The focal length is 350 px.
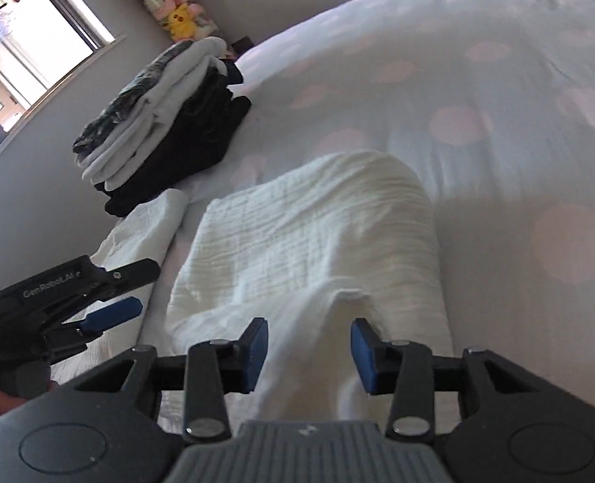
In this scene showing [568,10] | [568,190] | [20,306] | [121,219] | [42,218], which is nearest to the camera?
[20,306]

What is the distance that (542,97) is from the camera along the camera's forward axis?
0.280 metres

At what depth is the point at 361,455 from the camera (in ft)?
0.159

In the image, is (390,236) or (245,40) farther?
(245,40)

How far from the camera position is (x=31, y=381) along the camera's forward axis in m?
0.159

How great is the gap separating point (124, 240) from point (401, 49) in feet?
1.837

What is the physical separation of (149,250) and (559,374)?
460 mm

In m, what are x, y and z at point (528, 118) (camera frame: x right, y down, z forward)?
(0.231, -0.124, 0.276)

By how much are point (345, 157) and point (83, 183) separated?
1.463 metres

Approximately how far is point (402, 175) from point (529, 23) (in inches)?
16.70

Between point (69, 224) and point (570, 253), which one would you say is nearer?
point (570, 253)

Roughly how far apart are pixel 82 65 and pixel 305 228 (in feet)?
5.637

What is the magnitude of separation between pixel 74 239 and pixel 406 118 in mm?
1411

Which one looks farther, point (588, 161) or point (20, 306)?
point (588, 161)

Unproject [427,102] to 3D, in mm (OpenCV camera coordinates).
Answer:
(154, -167, 372)

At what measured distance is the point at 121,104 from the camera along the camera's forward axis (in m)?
0.436

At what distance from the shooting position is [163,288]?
0.430 meters

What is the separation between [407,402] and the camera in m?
0.064

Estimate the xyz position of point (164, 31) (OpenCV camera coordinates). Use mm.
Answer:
(-817, -1265, 1712)

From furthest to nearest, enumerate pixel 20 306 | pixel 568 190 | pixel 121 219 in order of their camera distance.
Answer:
pixel 121 219, pixel 568 190, pixel 20 306

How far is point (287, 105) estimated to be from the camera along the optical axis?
565 mm

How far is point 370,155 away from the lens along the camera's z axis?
0.248 m

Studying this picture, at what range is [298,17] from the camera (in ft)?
5.426
